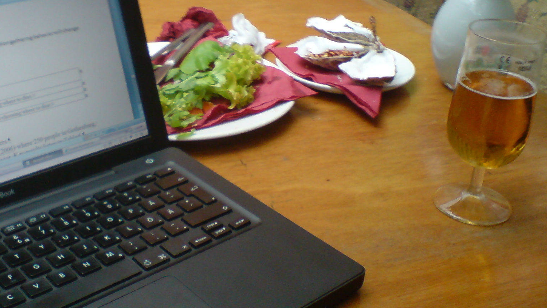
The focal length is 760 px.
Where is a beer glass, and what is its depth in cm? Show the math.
Location: (491, 113)
Edge pixels: (469, 224), (510, 21)
Size in the image = sqrt((510 - 469)^2 + (224 - 21)^2) = 207 px
Real size ≈ 17.1 cm
Depth = focal length * real size / size in the image = 760 * 17.1 / 207 = 62.8 cm
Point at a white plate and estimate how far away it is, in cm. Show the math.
Location: (233, 124)
Edge pixels: (149, 53), (272, 122)
Size in the image = sqrt((272 - 149)^2 + (122 - 53)^2) = 141 px
Real size ≈ 13.6 cm
Depth = focal length * real size / size in the image = 760 * 13.6 / 141 = 73.3 cm
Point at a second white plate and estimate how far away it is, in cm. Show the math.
Location: (396, 82)
Edge pixels: (282, 70), (414, 72)
Size in the image = sqrt((414 - 282)^2 + (72 - 70)^2) = 132 px
Real size ≈ 14.5 cm
Depth = focal length * real size / size in the image = 760 * 14.5 / 132 = 83.5 cm
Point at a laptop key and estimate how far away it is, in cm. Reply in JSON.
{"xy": [72, 293], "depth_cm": 52.8}
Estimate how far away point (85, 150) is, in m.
0.638
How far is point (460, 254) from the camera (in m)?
0.586
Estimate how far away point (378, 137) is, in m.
0.738
